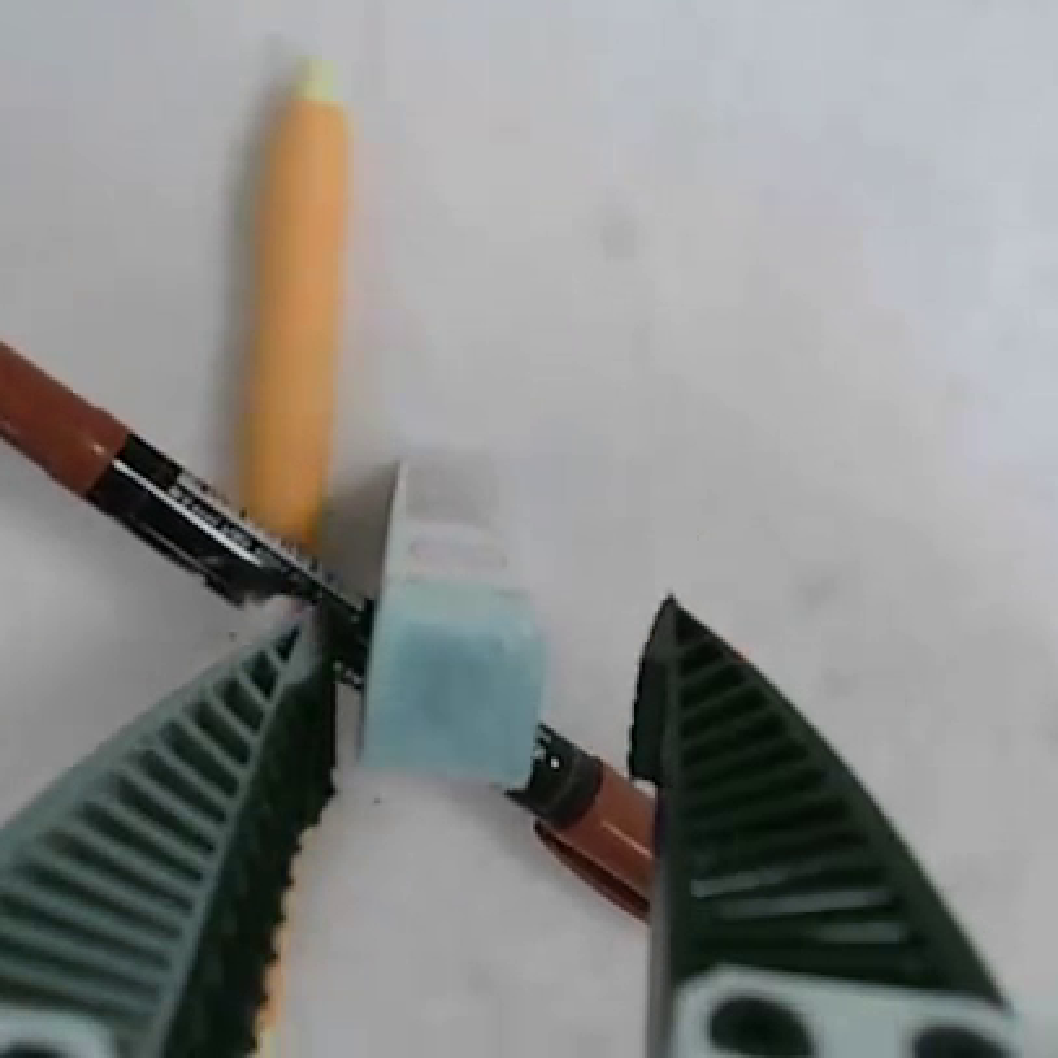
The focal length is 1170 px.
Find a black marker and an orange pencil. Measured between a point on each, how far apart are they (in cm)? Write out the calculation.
Black marker: pixel (107, 448), depth ≈ 15.0 cm
Orange pencil: pixel (295, 308), depth ≈ 15.8 cm
Difference across the image ≈ 3.0 cm
Depth difference = 15.8 − 15.0 = 0.8 cm
Total distance = √(difference across the image² + depth difference²) = √(3.0² + 0.8²) = 3.1 cm
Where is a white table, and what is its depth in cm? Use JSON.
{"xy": [874, 123], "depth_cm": 15.3}
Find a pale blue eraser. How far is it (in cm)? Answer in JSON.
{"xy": [445, 653], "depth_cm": 11.6}
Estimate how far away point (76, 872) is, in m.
0.09
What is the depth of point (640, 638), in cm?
16.8
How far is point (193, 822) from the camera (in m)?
0.10
